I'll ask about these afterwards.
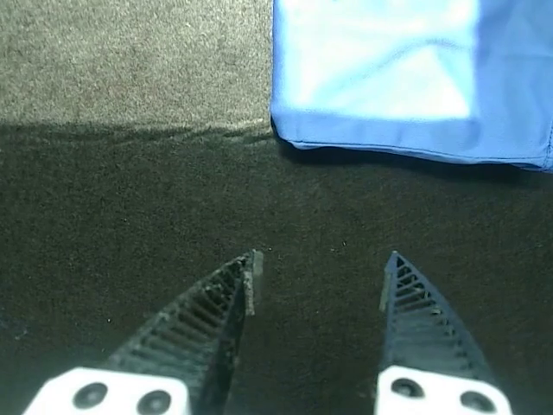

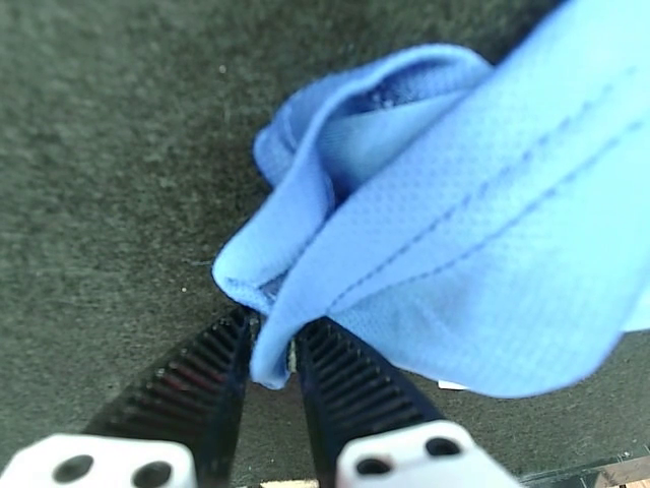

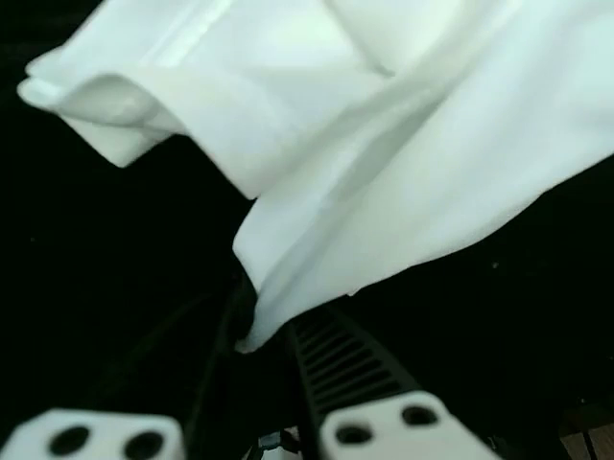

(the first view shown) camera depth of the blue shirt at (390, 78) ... 0.219 metres.
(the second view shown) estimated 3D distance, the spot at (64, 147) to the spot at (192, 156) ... 0.025 metres.
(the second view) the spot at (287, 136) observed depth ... 0.092 metres.
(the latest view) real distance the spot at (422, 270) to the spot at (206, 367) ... 0.086 metres.
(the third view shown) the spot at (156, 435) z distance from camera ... 0.087 metres.
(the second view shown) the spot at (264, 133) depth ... 0.095 metres.
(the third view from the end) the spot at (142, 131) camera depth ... 0.251 metres.
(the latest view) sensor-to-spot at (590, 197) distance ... 0.145 metres.
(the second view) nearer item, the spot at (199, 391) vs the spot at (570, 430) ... The spot at (199, 391).
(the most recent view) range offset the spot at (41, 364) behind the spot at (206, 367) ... 0.068 metres.
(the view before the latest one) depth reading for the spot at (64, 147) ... 0.095 metres.
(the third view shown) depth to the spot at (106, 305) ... 0.164 metres.
